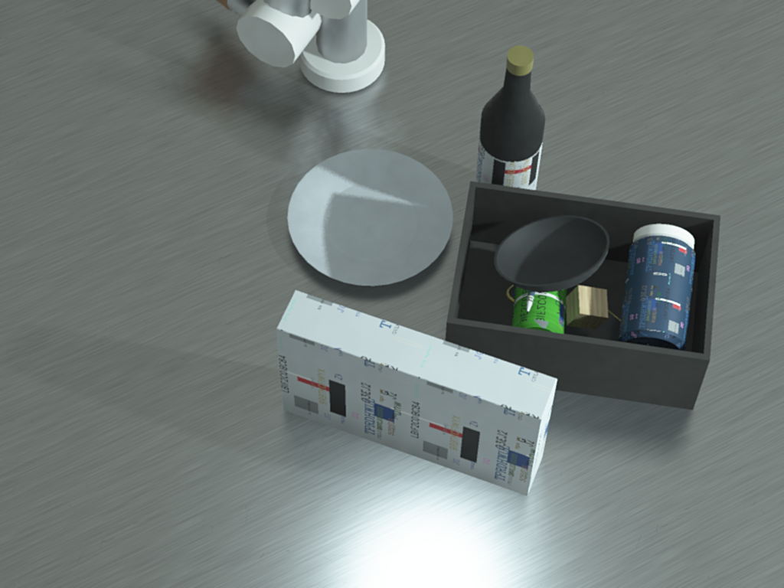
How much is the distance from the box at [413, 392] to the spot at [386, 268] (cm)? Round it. 29 cm
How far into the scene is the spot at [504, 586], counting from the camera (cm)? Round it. 193 cm
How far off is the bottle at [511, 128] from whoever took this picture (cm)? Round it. 201 cm
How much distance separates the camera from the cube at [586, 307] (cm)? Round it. 202 cm
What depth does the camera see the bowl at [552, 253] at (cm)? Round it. 206 cm
